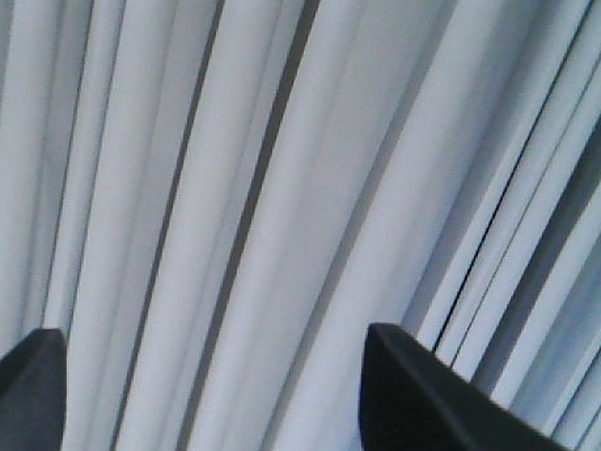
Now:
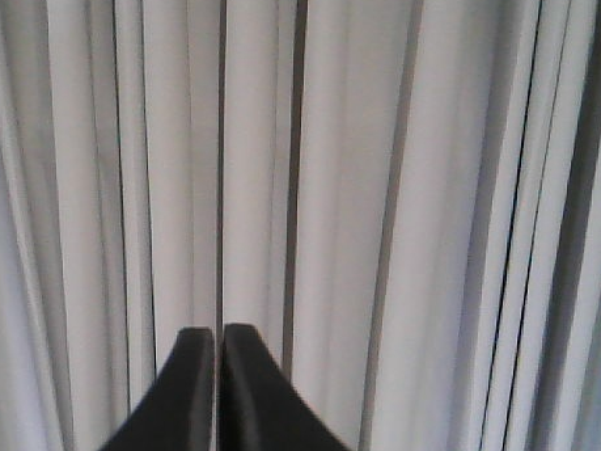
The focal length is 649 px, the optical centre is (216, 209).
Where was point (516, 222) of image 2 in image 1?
[451, 320]
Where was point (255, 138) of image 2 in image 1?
[214, 184]
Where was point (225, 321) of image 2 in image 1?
[143, 350]
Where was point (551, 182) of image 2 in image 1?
[495, 295]
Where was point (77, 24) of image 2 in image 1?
[47, 25]
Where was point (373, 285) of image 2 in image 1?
[299, 342]
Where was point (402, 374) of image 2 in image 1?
[305, 431]
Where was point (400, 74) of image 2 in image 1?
[377, 147]
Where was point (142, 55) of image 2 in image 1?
[111, 73]
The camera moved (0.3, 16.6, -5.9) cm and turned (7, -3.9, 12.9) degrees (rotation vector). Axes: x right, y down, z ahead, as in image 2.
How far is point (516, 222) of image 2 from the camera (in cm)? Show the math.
In image 1: (451, 320)
Lens distortion: small
Corrected for the turn = (451, 320) rotated by (-7, 3.9, -12.9) degrees = (538, 343)
Parallax in y = 343 - 222 = 121 px
Pixels from centre = 343 - 209 = 134 px
Depth = (focal length * move down - pixels from centre * move ahead) / parallax = (649 * 16.6 - 134 * (-5.9)) / 121 = (10773.4 - (-790.6)) / 121 = 11564 / 121 = 95.6 cm
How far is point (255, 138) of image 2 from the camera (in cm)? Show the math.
In image 1: (214, 184)
Lens distortion: small
Corrected for the turn = (214, 184) rotated by (-7, 3.9, -12.9) degrees = (261, 259)
Parallax in y = 259 - 138 = 121 px
Pixels from centre = 259 - 209 = 50 px
Depth = (focal length * move down - pixels from centre * move ahead) / parallax = (649 * 16.6 - 50 * (-5.9)) / 121 = (10773.4 - (-295)) / 121 = 11068.4 / 121 = 91.5 cm
